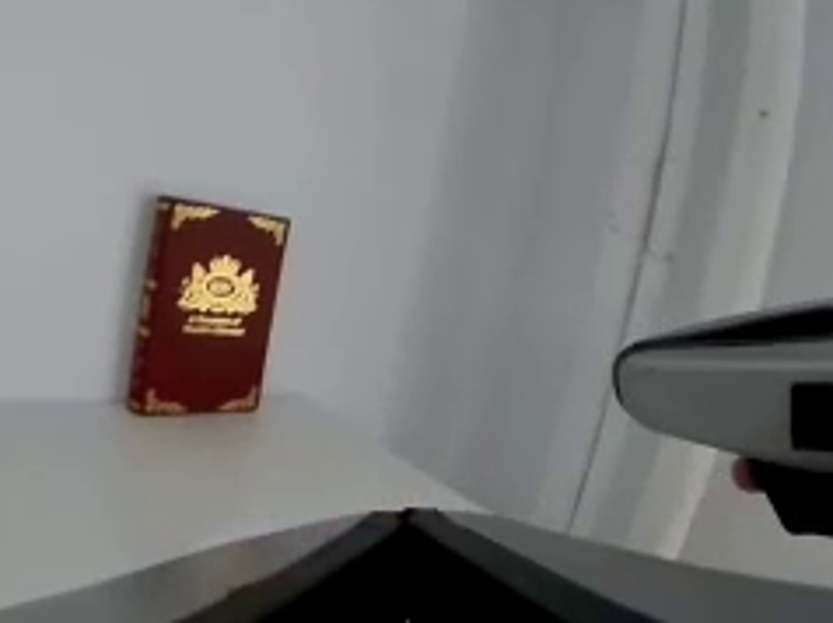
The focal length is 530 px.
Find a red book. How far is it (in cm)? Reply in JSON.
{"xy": [211, 313], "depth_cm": 65.4}
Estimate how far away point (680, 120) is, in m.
0.766
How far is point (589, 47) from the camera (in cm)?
107.1
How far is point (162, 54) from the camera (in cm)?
61.2
